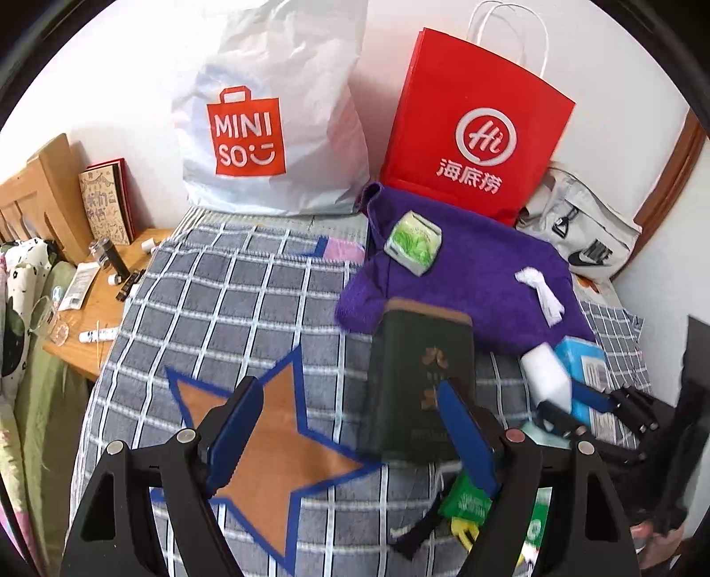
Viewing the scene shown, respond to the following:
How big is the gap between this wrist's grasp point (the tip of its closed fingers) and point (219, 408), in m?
0.07

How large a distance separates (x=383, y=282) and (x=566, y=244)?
36.4cm

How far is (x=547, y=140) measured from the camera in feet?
0.80

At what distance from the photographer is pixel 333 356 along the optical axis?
9.58 inches

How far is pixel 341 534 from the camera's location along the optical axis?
0.16 metres

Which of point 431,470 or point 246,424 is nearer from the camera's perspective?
point 246,424

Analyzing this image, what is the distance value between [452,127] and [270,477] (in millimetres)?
413

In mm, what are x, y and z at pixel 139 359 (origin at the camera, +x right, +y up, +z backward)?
(-200, -48, -199)

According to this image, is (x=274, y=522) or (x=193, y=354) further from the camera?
(x=193, y=354)

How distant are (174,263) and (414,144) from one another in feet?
1.07

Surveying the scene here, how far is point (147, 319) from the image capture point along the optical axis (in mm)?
224

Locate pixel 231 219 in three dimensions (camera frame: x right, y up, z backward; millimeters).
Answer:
(-154, 115, -317)

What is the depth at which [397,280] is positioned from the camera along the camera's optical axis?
0.30 metres

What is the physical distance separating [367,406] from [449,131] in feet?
1.06

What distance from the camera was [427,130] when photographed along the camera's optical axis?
27.8cm

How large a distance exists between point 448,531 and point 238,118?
0.42 m

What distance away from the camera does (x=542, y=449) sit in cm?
6.3

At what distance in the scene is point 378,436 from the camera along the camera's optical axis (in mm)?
158

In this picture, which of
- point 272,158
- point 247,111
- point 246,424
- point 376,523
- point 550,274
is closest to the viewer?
point 246,424

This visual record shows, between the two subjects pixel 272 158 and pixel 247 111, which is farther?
pixel 272 158

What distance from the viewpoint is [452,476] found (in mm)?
196

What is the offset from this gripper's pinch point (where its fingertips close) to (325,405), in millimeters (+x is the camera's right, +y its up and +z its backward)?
(-20, -46, -88)

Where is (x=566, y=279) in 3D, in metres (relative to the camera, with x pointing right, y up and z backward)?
(0.342, 0.046, -0.333)

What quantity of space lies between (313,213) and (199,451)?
307 mm

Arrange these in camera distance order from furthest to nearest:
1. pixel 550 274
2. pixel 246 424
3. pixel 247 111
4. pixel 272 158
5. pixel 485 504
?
pixel 550 274 > pixel 272 158 > pixel 247 111 > pixel 485 504 > pixel 246 424

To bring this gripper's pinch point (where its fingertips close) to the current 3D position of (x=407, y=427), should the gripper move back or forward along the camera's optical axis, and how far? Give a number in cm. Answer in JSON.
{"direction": "forward", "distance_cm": 3.0}

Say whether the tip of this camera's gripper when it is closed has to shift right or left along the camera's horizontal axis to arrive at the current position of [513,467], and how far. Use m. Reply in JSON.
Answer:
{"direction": "right", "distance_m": 0.045}
